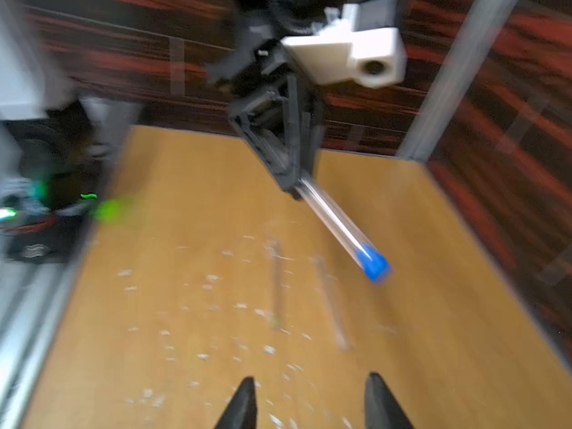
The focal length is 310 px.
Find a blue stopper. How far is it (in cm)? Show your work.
Position in the image: (375, 264)
Opposite edges: (362, 247), (383, 278)
Span in the image = sqrt((383 - 362)^2 + (278 - 247)^2) = 37 px
True span: about 2.2 cm
Depth = focal length * true span / span in the image = 310 * 2.2 / 37 = 18.4 cm
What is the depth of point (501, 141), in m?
0.637
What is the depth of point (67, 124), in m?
0.367
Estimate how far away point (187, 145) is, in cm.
64.3
